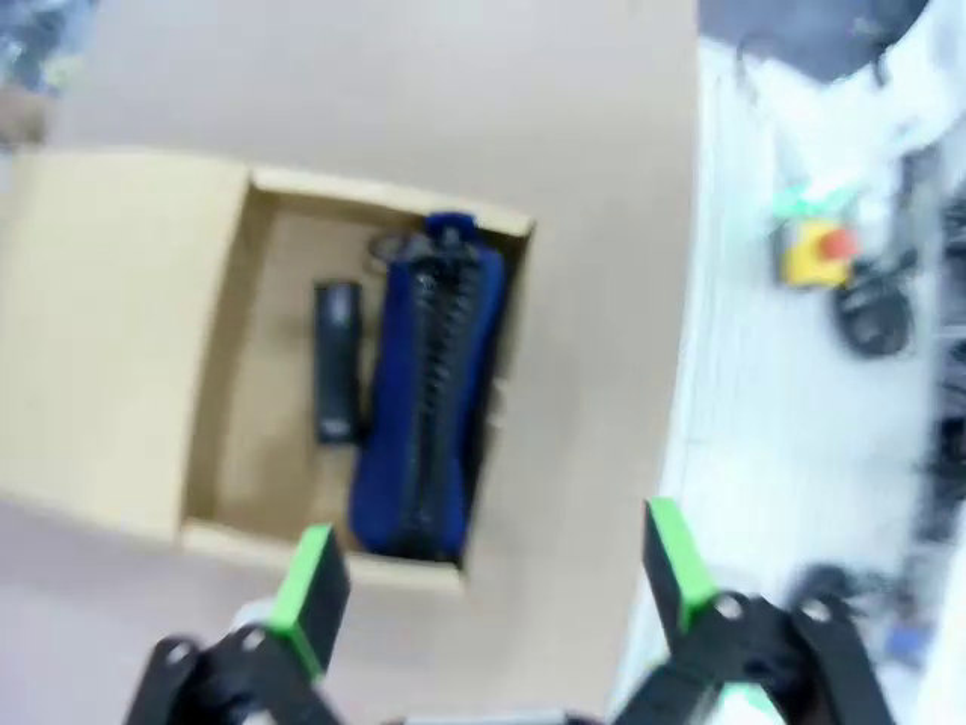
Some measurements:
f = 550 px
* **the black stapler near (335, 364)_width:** 0.030 meters
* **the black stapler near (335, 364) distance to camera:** 0.346 meters
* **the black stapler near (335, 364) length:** 0.108 meters
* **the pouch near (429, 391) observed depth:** 0.296 meters
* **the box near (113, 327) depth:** 0.279 meters
